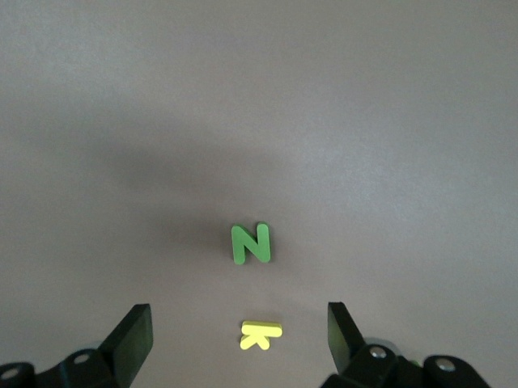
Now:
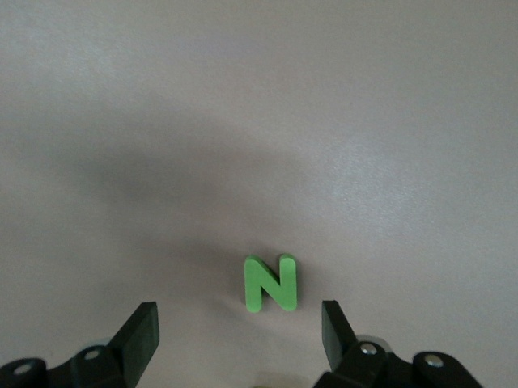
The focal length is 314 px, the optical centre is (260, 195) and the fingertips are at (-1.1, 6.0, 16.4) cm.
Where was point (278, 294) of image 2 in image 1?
[257, 250]
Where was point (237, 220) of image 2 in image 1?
[225, 198]
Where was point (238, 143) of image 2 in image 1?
[223, 142]
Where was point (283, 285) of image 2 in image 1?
[260, 244]
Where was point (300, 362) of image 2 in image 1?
[277, 301]
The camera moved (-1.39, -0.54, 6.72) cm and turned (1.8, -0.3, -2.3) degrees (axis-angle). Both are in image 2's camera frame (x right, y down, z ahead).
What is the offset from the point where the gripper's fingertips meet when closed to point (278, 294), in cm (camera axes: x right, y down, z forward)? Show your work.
In image 1: (257, 250)
Lens distortion: small
Without the rotation = (257, 250) rotated by (-1.8, 0.3, 2.3) degrees = (256, 260)
Disparity in y = 260 - 294 = -34 px
Pixels from centre = 260 - 195 = 65 px
Depth = (focal length * move down - pixels from centre * move ahead) / disparity = (314 * (-0.54) - 65 * 6.72) / (-34) = (-169.56 - 436.8) / (-34) = -606.36 / (-34) = 17.8 cm
Right of the camera = (x - centre x) * depth / focal length = (278 - 260) * 17.8 / 314 = 1.0 cm
Down from the camera = (y - centre y) * depth / focal length = (294 - 195) * 17.8 / 314 = 5.6 cm
Offset = (right, down, depth) - fingertips = (1.0, 5.6, 17.8) - (-1.1, 6.0, 16.4) = (2.1, -0.4, 1.4) cm
Between the fingers? no
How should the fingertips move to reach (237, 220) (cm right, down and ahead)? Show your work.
In image 1: (225, 198)
Lens distortion: small
Without the rotation = (225, 198) rotated by (-1.8, 0.3, 2.3) degrees = (226, 206)
Disparity in y = 206 - 220 = -14 px
Pixels from centre = 206 - 195 = 11 px
Depth = (focal length * move down - pixels from centre * move ahead) / disparity = (314 * (-0.54) - 11 * 6.72) / (-14) = (-169.56 - 73.92) / (-14) = -243.48 / (-14) = 17.4 cm
Right of the camera = (x - centre x) * depth / focal length = (237 - 260) * 17.4 / 314 = -1.3 cm
Down from the camera = (y - centre y) * depth / focal length = (220 - 195) * 17.4 / 314 = 1.4 cm
Offset = (right, down, depth) - fingertips = (-1.3, 1.4, 17.4) - (-1.1, 6.0, 16.4) = (-0.2, -4.6, 1.0) cm
Between the fingers? no
